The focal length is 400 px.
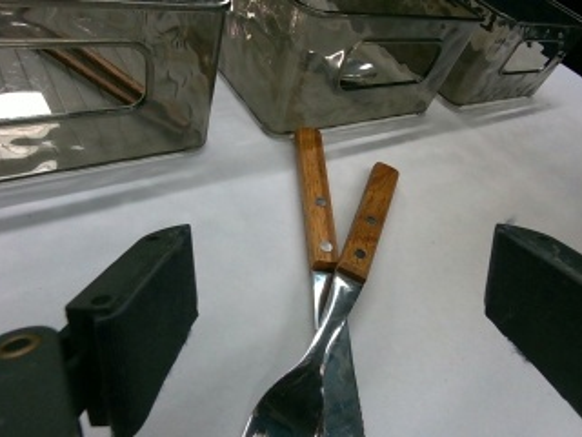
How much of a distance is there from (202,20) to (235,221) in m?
0.085

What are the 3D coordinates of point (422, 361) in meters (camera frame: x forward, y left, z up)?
(0.161, -0.055, -0.060)

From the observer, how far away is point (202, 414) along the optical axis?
0.128 metres

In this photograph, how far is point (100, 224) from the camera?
16.6cm

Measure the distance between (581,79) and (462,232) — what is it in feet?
1.421

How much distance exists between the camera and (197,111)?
19.1 cm

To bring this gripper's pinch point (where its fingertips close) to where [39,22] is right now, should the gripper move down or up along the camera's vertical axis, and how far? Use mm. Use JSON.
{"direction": "up", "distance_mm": 69}

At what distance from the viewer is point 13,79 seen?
0.195 meters

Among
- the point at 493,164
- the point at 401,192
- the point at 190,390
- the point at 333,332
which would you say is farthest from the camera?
the point at 493,164

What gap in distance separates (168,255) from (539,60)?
39.1 cm

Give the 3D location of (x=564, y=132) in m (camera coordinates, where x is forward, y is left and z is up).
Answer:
(0.363, -0.263, 0.083)

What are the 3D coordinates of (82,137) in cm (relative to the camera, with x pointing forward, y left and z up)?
(16.7, 8.6, 3.4)

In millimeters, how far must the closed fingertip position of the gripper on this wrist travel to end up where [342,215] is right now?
96

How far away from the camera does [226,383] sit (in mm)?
137

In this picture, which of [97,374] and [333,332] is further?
[333,332]

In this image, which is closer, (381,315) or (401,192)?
(381,315)

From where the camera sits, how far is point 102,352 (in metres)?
0.062

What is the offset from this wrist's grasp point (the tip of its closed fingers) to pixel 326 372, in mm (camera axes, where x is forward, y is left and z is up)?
(32, 3, -50)

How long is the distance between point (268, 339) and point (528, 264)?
0.100 metres

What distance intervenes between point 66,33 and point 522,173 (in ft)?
0.966

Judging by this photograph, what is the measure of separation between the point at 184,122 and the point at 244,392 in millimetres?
124

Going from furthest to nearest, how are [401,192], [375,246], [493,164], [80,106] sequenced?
[493,164]
[401,192]
[80,106]
[375,246]

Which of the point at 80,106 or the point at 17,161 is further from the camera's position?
the point at 80,106

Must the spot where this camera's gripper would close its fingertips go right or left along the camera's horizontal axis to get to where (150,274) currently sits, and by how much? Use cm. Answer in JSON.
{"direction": "left", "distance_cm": 4.2}

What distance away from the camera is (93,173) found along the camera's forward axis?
0.597 ft

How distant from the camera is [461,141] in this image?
0.295 m

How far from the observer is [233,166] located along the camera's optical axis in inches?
8.25
